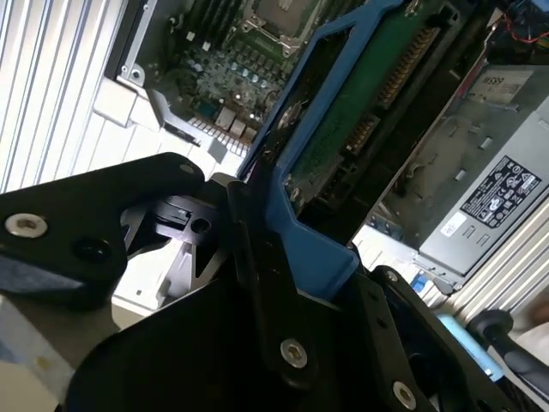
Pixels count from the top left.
Query: Please identify which of the point at (41,243) and the point at (491,344) is nearest the camera. Tell me briefly.
Result: Going with the point at (41,243).
Query: Need depth of the point at (163,233) from the camera. A rough figure will do. Tell me briefly.
Result: Looks like 0.11 metres.
Query: What's the camera depth reading for the point at (173,356)? A rough figure will do. Tell me briefly.
Result: 0.06 metres or so.
